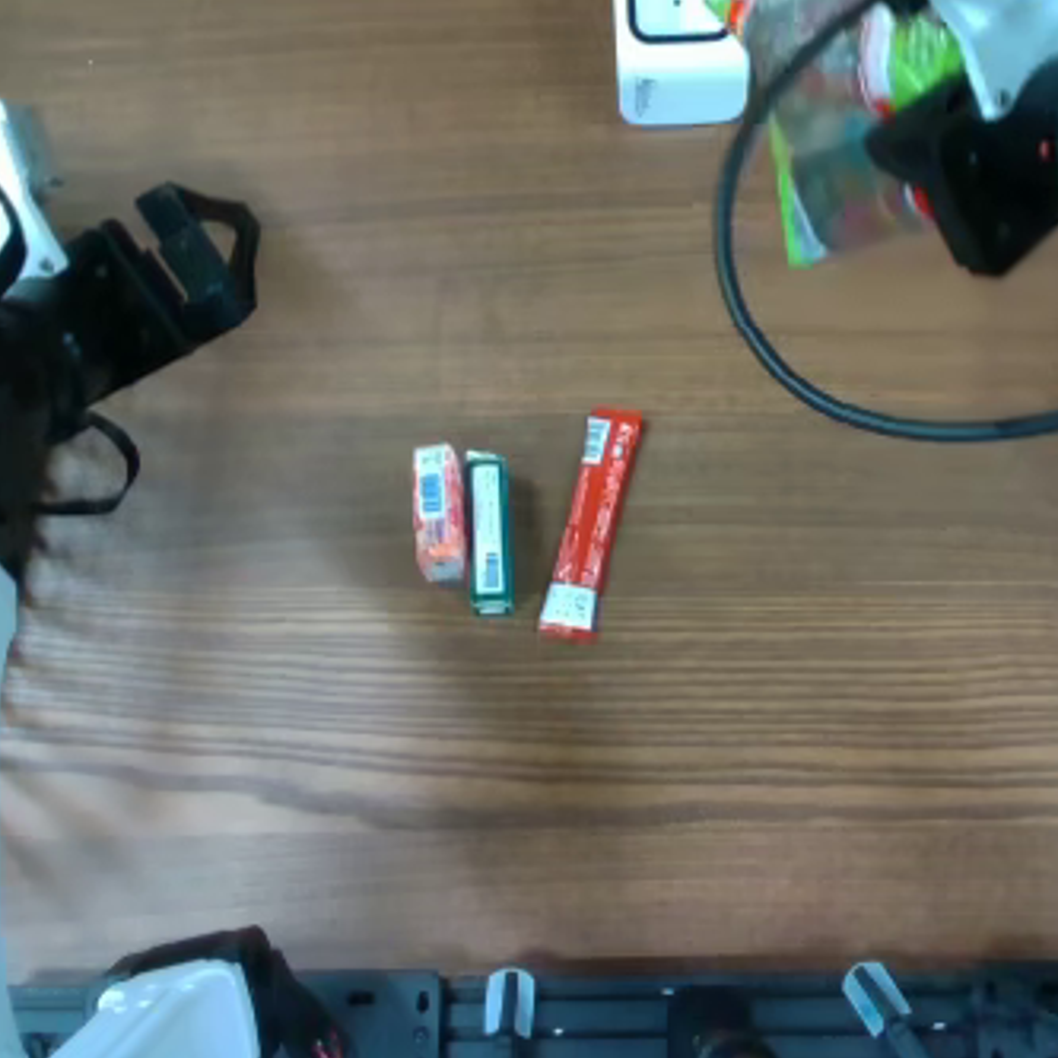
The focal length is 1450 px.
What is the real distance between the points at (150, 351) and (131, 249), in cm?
4.5
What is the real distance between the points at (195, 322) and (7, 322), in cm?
8.4
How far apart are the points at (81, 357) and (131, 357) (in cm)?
3.8
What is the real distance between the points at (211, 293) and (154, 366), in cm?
4.1
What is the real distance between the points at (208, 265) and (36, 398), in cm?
10.0
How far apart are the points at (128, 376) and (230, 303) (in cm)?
5.7
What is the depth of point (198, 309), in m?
0.651
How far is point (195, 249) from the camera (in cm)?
63.7
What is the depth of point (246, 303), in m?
0.649
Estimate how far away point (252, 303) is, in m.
0.654
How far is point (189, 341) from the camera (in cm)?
63.8
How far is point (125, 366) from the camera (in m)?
0.649
